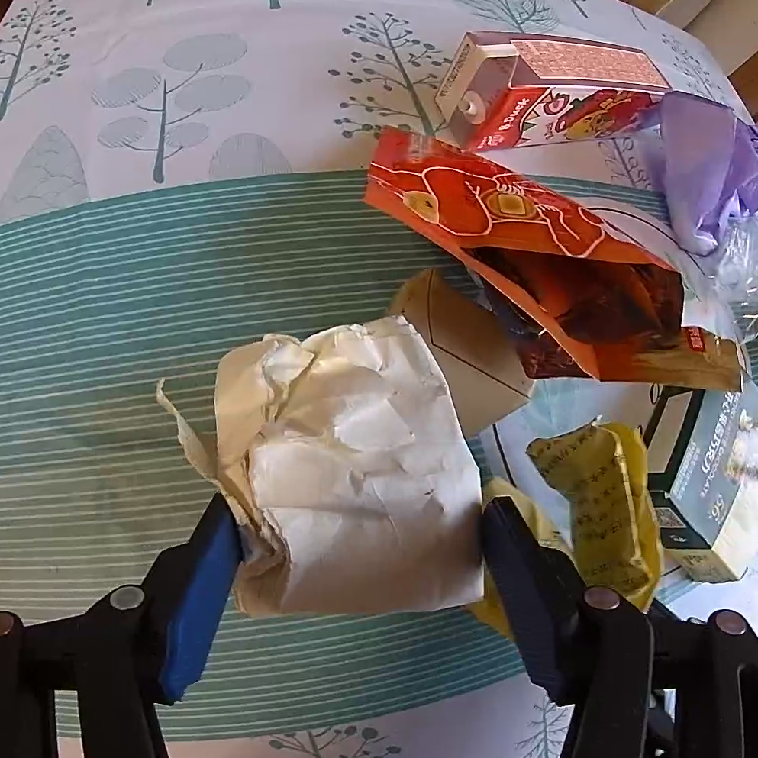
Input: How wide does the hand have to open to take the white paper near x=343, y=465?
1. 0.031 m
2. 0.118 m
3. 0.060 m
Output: 3. 0.060 m
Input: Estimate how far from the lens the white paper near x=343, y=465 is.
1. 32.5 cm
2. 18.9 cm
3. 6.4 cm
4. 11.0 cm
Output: 4. 11.0 cm
